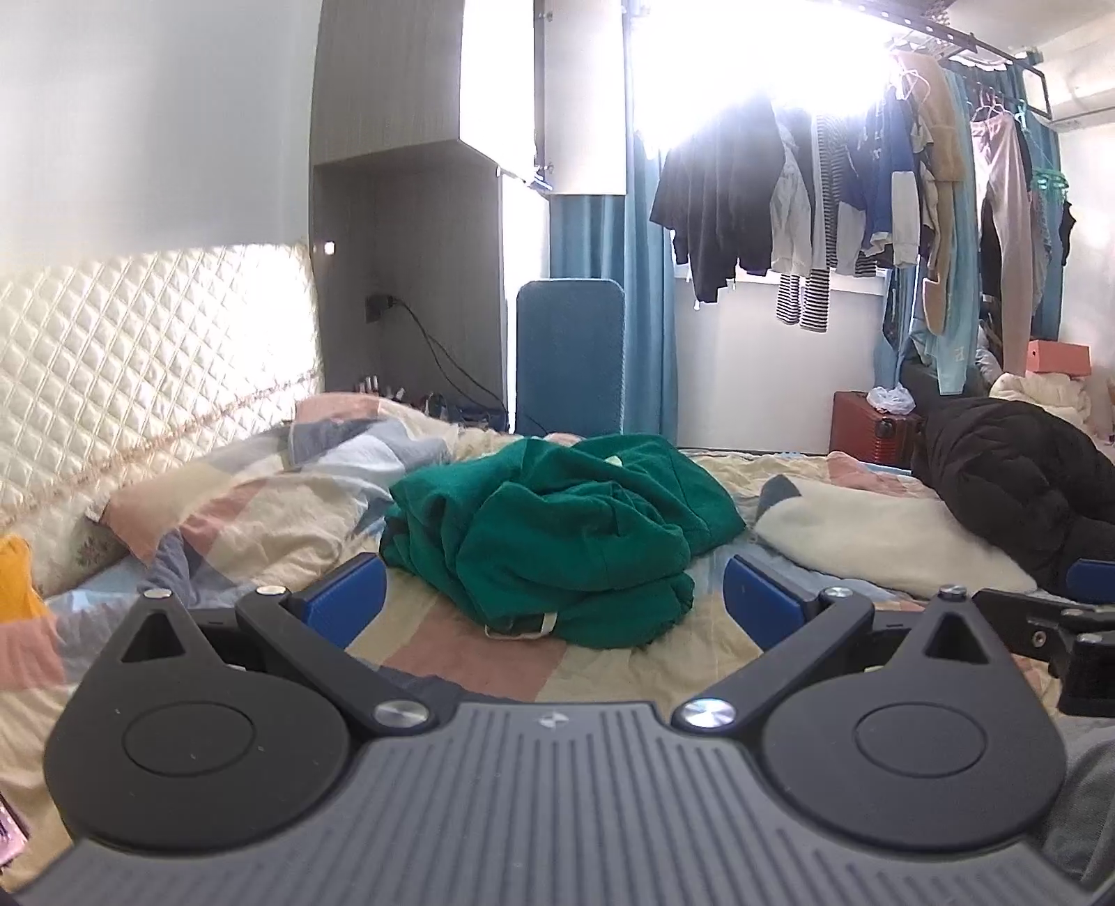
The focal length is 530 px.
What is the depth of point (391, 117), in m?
1.339
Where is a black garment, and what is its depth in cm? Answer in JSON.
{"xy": [718, 180], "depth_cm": 153.6}
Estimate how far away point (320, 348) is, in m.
1.472
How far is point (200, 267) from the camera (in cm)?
96.7
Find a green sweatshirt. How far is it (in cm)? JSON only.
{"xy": [590, 533], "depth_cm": 63.8}
